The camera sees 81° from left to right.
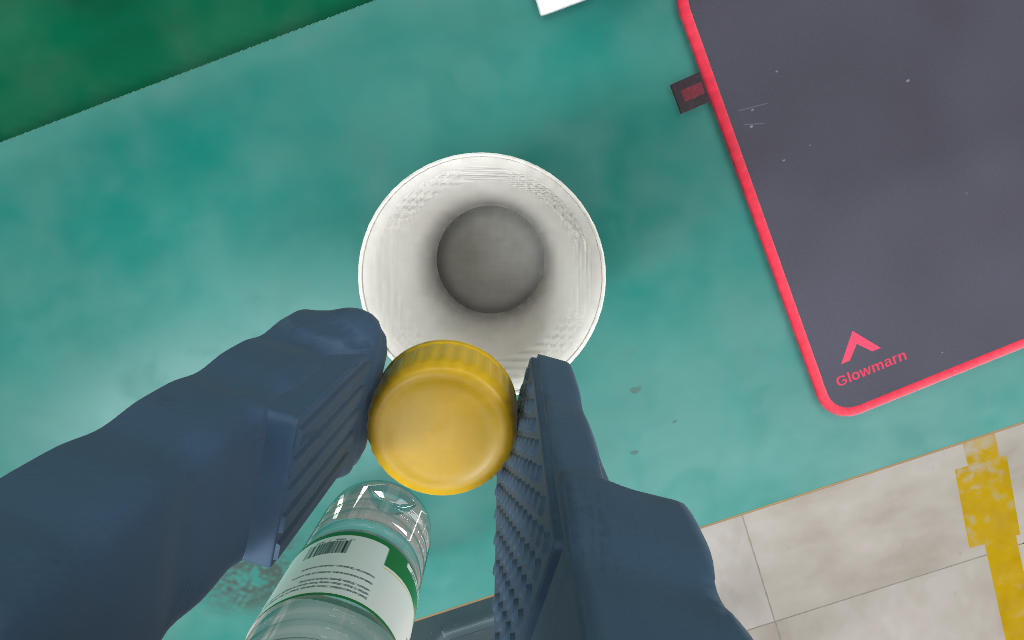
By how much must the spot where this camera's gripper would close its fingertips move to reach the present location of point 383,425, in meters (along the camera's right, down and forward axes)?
(-0.025, -0.001, -0.022)

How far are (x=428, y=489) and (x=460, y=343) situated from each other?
31mm

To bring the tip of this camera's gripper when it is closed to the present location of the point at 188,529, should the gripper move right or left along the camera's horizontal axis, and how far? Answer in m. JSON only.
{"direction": "left", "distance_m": 0.041}

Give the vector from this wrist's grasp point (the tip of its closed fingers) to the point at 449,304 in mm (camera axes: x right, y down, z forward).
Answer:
(-32, -30, 171)

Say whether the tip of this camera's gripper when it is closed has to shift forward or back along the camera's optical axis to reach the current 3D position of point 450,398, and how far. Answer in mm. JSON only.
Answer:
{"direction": "back", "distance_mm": 23}

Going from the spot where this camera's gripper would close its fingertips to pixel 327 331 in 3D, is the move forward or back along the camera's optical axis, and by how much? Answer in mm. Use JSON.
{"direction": "back", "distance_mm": 28}

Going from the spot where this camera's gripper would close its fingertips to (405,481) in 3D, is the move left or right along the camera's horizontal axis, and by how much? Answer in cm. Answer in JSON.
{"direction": "left", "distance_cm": 2.2}

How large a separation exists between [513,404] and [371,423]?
2.9cm

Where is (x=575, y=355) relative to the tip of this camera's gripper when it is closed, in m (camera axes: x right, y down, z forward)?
(0.024, -0.009, 0.080)

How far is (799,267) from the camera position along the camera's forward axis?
0.328m

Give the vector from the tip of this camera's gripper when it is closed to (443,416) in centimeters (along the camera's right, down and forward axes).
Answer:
(-1.3, -0.3, -2.2)

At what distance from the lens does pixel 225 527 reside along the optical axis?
8.6 cm

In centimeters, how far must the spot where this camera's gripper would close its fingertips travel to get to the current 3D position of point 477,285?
18.9

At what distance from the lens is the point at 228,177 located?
32.1 cm

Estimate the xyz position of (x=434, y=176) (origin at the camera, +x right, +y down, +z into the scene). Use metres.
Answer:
(-0.028, -0.052, 0.219)

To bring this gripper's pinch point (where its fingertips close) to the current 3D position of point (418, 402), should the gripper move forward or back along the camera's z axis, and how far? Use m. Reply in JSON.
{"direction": "back", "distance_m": 0.023}

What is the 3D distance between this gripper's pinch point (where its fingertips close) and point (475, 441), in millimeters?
22

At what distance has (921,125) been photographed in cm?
31.6

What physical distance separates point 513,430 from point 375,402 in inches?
1.12

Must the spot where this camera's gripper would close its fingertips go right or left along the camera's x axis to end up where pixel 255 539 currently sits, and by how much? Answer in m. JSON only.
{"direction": "left", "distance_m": 0.040}
